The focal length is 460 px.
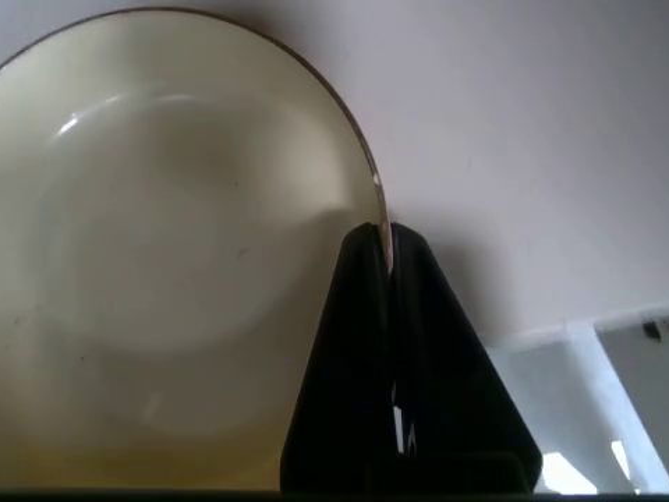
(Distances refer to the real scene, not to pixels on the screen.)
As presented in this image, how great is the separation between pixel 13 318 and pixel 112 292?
3.3cm

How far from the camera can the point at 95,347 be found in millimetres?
169

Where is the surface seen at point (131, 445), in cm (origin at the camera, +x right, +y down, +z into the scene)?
(-6.9, 6.6, 15.7)

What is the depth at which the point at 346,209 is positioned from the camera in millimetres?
152

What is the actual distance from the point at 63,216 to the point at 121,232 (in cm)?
2.2

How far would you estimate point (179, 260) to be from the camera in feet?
0.555

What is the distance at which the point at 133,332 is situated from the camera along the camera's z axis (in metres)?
0.169

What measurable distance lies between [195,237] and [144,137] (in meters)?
0.041

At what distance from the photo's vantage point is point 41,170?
0.169 meters

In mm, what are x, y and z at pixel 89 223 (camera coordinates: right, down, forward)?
(-90, -10, 172)

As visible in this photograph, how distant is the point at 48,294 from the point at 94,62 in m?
0.085

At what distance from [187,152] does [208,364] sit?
77 mm

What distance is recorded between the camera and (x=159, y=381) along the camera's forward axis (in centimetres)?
16.5

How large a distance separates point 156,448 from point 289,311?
65mm

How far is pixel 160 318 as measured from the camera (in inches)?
6.64

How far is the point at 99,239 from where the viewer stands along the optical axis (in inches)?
6.77

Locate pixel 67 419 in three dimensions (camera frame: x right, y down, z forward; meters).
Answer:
(-0.091, 0.057, 0.158)

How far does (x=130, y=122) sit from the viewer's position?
169mm
